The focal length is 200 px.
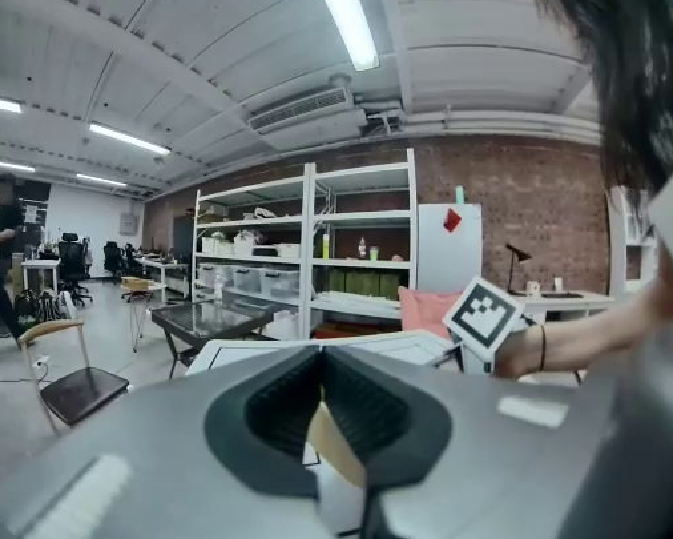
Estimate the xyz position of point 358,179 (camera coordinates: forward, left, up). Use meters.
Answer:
(1.968, -0.242, 0.941)

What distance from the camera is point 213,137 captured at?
8.368 ft

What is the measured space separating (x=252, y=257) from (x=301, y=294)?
809mm

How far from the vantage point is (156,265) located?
10.382 feet

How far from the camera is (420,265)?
1665 millimetres

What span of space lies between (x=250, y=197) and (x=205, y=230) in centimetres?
96.3

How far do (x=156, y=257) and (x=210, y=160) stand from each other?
2.635m

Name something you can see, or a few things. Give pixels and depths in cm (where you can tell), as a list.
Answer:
- chair (72, 385)
- brick wall (538, 194)
- white shelving (307, 245): 197.5 cm

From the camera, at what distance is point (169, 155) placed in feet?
9.189

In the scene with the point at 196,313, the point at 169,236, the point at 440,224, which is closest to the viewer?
the point at 196,313

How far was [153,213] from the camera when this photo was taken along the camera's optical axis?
4.406m

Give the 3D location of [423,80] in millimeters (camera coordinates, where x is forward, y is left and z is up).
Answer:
(1549, -998, 1994)

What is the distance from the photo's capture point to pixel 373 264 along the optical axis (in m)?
1.787

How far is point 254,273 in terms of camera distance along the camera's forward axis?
7.081 ft

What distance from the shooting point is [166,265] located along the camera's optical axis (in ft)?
10.544

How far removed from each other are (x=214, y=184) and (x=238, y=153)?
0.835 m

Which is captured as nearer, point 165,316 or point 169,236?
point 165,316

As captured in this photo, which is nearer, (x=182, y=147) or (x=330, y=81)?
(x=330, y=81)
